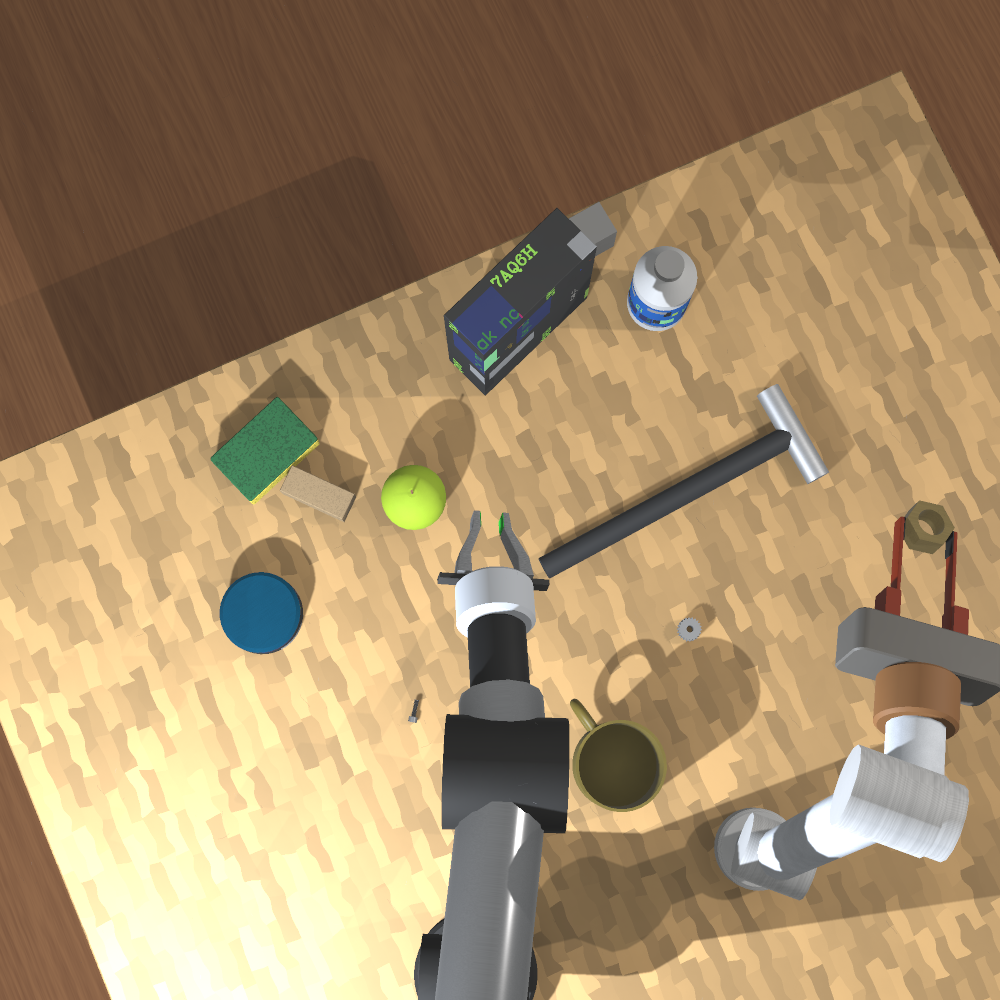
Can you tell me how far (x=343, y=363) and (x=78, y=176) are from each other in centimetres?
110.3

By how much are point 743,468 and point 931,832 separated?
64.2cm

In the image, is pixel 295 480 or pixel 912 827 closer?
pixel 912 827

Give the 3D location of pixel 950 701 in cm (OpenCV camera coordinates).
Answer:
(36.3, 16.2, 133.5)

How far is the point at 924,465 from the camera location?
1.798m

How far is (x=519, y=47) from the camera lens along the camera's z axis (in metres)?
2.746

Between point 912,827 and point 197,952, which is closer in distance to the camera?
point 912,827

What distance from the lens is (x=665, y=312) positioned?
1.744 meters

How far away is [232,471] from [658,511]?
456 mm

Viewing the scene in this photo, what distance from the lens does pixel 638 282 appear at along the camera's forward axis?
1722 millimetres

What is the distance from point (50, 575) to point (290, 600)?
26.7 cm

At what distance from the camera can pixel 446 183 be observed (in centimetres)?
271.0

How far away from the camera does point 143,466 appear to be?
179.8cm

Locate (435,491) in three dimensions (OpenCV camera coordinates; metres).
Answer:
(-0.068, -0.009, 1.738)

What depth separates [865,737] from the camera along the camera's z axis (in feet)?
5.756

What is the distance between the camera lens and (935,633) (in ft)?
4.486

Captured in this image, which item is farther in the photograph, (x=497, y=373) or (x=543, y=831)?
(x=497, y=373)

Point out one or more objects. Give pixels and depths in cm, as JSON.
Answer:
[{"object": "bottle", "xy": [661, 288], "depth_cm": 170.6}, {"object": "hammer", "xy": [700, 484], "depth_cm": 177.0}]
